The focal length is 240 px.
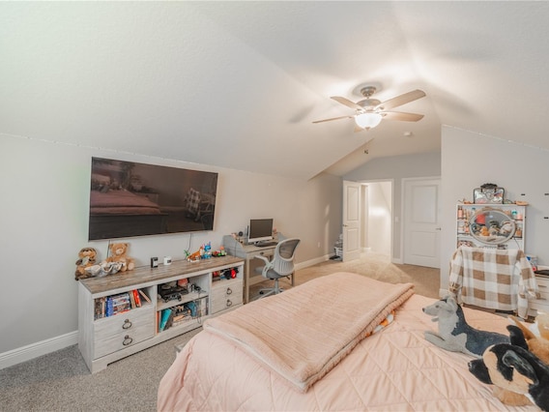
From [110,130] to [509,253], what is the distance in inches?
166

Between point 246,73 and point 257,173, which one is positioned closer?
point 246,73

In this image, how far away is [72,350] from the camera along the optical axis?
2358 mm

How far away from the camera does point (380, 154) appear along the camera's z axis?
5.67 metres

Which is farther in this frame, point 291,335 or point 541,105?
point 541,105

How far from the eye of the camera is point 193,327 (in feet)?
9.12

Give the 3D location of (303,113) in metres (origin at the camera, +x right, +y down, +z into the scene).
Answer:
(0.35, -1.13, 2.98)

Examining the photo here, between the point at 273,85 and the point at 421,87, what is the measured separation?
4.89 ft

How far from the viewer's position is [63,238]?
239cm

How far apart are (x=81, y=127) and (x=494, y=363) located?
3.25 metres

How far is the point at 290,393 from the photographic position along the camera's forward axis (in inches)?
38.5

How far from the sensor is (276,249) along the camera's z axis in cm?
337

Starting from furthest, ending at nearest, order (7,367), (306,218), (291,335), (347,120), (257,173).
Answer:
(306,218)
(257,173)
(347,120)
(7,367)
(291,335)

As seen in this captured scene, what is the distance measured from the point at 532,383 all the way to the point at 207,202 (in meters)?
3.27

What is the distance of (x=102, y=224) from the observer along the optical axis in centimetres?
252

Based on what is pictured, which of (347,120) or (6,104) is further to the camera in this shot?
(347,120)

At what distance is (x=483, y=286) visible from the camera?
2576 mm

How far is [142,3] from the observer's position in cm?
143

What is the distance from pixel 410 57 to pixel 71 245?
348 cm

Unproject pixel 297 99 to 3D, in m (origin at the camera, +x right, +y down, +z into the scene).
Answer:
(0.25, -1.18, 2.67)

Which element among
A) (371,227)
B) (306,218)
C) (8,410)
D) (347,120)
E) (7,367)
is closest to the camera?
(8,410)

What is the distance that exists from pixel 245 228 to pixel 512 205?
3.76 metres

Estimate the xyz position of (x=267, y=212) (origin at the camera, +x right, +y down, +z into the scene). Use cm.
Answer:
(-13, 12, 454)
